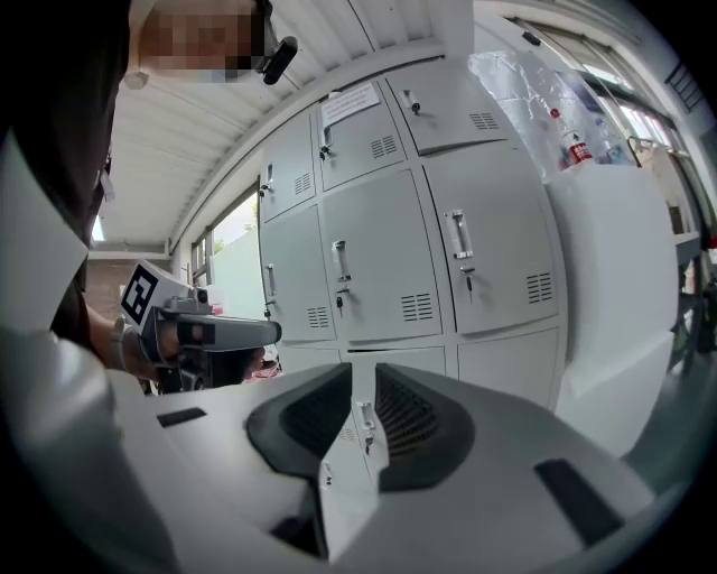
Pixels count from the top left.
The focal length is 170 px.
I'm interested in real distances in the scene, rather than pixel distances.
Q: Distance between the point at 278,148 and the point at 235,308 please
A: 2.451 meters
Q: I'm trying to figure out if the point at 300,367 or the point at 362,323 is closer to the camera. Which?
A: the point at 362,323
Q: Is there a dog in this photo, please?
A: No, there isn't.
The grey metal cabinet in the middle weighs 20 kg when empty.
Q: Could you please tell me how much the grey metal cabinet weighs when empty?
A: 20 kg
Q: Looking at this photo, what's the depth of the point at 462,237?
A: 0.330 meters
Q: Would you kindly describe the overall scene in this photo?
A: This is a wide, fisheye view of an indoor space with a pale ribbed ceiling and windows, taken from just behind a gripper with dark fingertips. A tall grey metal storage unit fills the middle, with some keys hanging from its locks. A person whose face is pixelated is on the left, and some clear plastic and other items are on the right.
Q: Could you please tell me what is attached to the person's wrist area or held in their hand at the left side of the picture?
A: It is a grey handheld device with a black-and-white square marker mounted on it.
